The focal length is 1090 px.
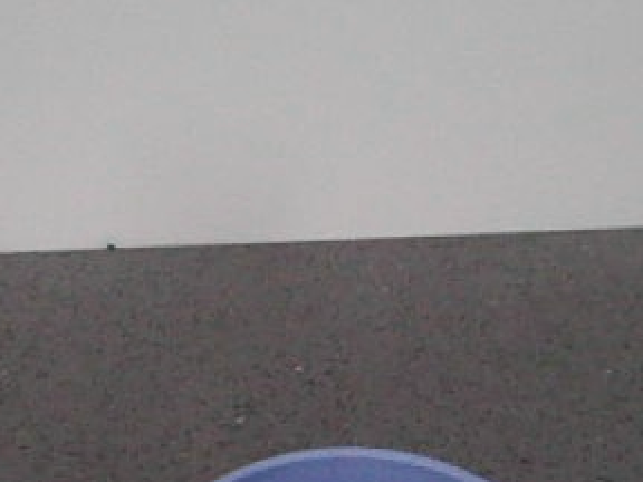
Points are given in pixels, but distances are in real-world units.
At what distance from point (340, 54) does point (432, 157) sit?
6.8cm

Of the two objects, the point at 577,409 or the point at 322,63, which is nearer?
the point at 577,409

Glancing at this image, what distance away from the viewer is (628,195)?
0.53 m

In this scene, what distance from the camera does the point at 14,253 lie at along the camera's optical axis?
0.55m

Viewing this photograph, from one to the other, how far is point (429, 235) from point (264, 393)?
0.509 feet

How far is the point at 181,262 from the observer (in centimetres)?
53.1

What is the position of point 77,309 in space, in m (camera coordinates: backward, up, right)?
(-0.497, -0.031, -0.113)

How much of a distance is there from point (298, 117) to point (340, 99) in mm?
22

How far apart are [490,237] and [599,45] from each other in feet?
0.32

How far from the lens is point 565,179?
0.53 metres

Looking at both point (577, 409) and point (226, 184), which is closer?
point (577, 409)

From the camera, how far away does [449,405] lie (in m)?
0.42

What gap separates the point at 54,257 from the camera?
0.54 metres

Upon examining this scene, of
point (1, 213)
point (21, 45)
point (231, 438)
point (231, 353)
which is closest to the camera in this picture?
point (231, 438)

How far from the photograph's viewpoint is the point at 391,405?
424 mm

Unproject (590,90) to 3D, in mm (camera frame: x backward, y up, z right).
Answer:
(-511, 67, 120)

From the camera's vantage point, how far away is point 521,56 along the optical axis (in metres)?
0.51

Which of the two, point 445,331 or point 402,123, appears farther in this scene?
point 402,123

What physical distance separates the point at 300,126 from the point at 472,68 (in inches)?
3.30

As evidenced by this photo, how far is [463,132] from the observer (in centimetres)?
53.1

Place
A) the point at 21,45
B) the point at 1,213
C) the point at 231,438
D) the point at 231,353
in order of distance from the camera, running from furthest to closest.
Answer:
the point at 1,213, the point at 21,45, the point at 231,353, the point at 231,438

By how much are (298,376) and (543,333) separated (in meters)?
0.10

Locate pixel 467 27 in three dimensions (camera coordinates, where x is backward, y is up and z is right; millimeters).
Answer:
(-508, 95, 65)
